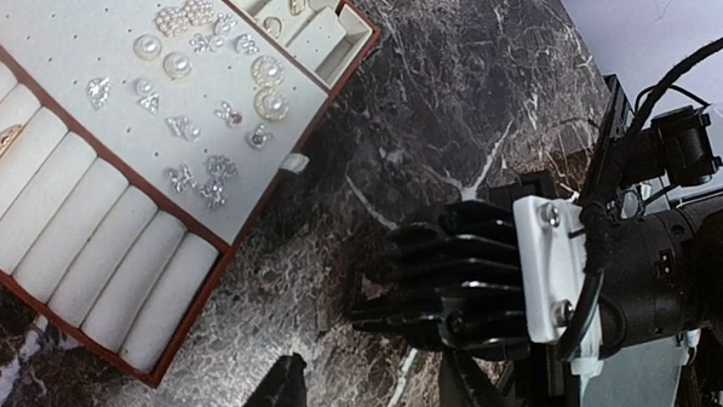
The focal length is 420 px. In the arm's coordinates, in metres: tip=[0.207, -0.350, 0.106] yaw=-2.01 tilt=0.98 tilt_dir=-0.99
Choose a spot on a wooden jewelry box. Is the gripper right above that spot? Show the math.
Wooden jewelry box: pixel (171, 51)
Where the gripper would land: (240, 339)
Error right in the picture ≈ -0.050 m
Error up in the picture ≈ 0.114 m
Picture right, in the arm's axes = (cos(yaw), sin(yaw)) = (cos(-2.01), sin(-2.01)) = (-0.425, -0.905)
Picture up, in the arm's axes = (-sin(yaw), cos(yaw)) = (0.905, -0.425)
Move = error right * picture right + error up * picture up = -0.050 * (-0.425, -0.905) + 0.114 * (0.905, -0.425) = (0.124, -0.003) m
Goal = tip + move = (0.207, -0.350) + (0.124, -0.003) = (0.331, -0.353) m
Length of the move = sqrt(0.124^2 + (-0.003)^2) = 0.124 m
Lined up (within 0.02 m)? 0.124 >= 0.02, so no
